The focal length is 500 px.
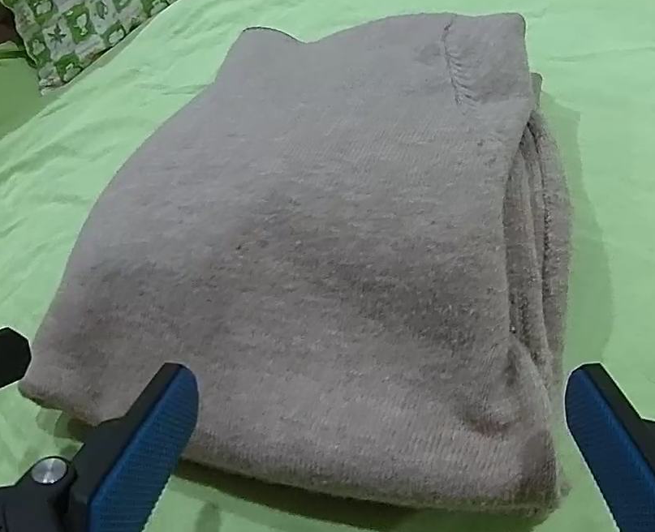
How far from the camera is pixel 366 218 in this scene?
180 mm

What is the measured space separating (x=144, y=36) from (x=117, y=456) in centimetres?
59.2

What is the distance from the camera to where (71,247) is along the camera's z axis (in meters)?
0.315

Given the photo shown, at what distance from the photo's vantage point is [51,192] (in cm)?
36.8

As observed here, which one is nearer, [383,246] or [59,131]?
[383,246]

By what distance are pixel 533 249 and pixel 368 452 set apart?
0.097m

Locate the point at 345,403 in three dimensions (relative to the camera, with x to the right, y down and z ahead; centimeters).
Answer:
(0.6, 4.7, 16.7)

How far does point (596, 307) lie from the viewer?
207mm

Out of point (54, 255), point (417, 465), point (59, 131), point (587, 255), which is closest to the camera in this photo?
point (417, 465)

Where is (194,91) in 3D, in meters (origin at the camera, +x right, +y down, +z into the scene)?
(-0.125, -0.158, 0.428)

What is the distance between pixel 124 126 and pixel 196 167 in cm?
24.6

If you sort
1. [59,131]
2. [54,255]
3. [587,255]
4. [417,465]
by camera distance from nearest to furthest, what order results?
[417,465]
[587,255]
[54,255]
[59,131]

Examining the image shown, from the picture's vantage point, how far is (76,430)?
0.219m

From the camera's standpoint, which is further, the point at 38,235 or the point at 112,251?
the point at 38,235

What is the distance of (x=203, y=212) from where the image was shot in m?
0.199

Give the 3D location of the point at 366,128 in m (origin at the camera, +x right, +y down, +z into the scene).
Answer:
(0.016, -0.058, 0.204)

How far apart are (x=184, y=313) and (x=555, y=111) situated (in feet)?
0.806

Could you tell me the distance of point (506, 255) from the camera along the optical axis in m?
0.167

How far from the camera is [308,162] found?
0.642 feet

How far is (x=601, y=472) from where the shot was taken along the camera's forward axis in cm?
9.1

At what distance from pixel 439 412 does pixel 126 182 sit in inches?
7.01

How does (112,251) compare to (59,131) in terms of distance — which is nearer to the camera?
(112,251)

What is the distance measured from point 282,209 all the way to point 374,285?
0.151 ft
